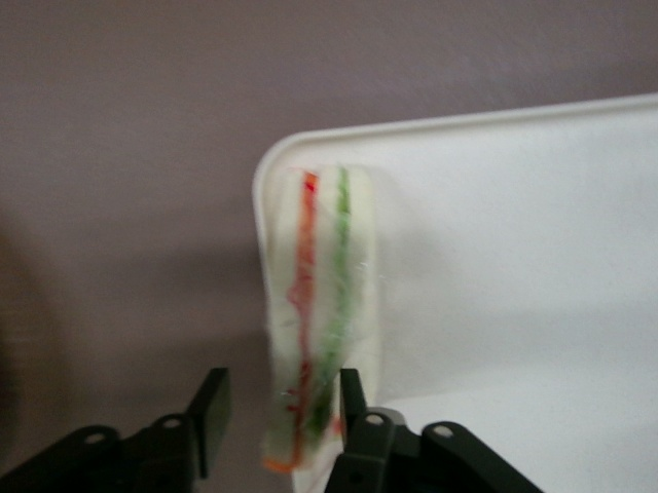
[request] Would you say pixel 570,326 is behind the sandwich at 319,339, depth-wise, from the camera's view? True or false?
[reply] true
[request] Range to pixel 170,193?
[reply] around 25.0 centimetres
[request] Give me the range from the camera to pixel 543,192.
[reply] around 22.5 centimetres
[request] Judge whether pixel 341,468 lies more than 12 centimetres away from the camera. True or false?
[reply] false
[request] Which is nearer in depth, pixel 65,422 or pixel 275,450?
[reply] pixel 275,450
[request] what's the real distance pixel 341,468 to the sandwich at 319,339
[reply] around 8.4 centimetres
